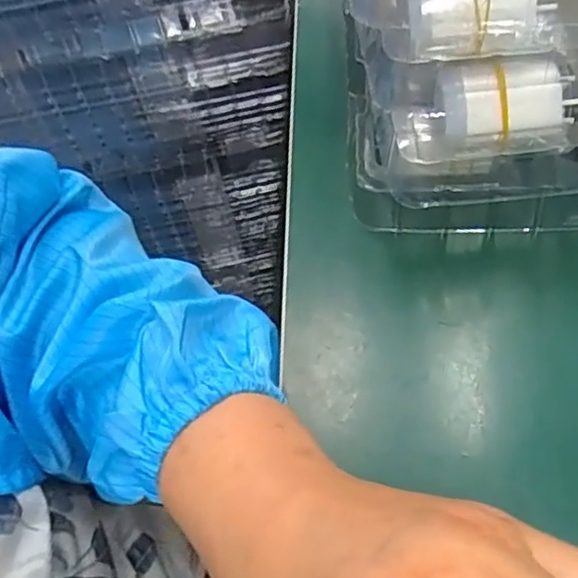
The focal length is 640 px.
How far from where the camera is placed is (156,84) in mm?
628

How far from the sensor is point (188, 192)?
0.753 metres

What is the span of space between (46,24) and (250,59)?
0.170m

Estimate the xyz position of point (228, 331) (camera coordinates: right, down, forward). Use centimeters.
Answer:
(-2.4, 1.8, 28.3)

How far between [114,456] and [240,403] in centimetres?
5.0

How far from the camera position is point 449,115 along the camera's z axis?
0.277 meters

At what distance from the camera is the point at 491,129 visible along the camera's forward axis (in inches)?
10.93

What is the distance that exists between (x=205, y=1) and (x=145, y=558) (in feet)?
1.470

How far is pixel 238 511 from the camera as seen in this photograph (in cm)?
20.9

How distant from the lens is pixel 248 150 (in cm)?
71.8

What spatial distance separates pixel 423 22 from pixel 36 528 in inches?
9.85

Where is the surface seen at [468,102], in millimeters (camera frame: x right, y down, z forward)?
(82, -84, 276)

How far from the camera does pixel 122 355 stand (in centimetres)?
26.7

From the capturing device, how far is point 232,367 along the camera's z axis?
0.263 m

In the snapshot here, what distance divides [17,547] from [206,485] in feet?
0.258

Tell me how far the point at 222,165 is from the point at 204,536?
56.3 centimetres

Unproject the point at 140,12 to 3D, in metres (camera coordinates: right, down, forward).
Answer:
(-0.121, -0.237, 0.572)

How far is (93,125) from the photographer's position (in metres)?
0.654
